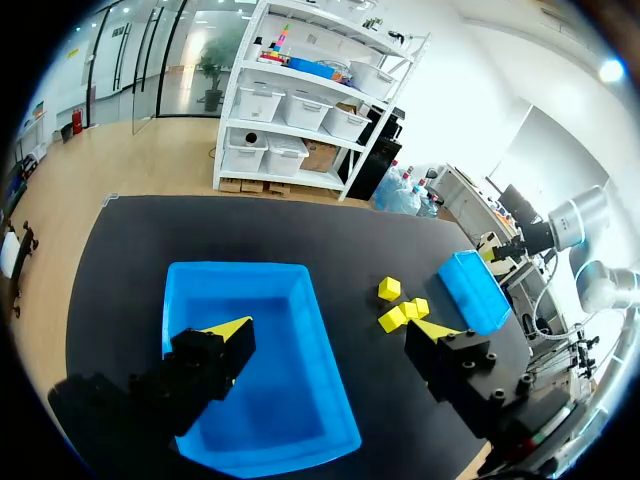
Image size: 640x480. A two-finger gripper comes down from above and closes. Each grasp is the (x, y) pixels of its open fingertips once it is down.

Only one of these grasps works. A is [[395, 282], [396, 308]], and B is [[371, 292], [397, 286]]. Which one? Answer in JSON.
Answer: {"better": "B", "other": "blocked"}

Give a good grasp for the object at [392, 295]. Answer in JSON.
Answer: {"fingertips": [[369, 285], [402, 297]]}

